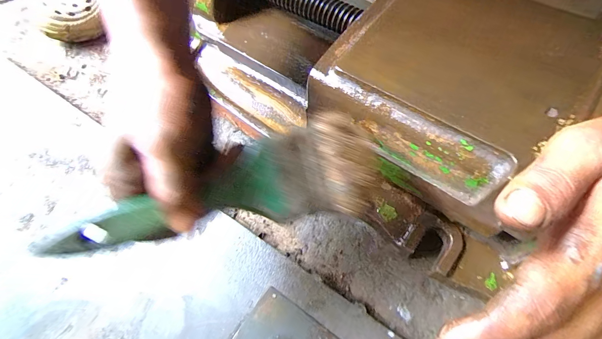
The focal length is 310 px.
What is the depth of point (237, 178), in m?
0.188
